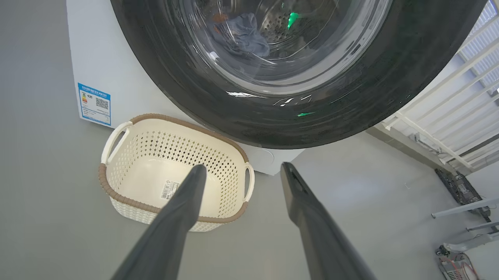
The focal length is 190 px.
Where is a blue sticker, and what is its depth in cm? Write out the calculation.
Position in the image: (94, 98)
Edges: (80, 104), (110, 104)
Apparent size = 110 - 80 = 30 px
Actual size ~ 7.1 cm
Distance = focal length * actual size / apparent size = 190 * 7.1 / 30 = 45.0 cm
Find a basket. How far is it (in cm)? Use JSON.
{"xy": [165, 145], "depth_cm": 50.6}
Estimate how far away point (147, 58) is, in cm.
32.7
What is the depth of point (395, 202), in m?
1.004
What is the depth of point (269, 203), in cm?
61.1
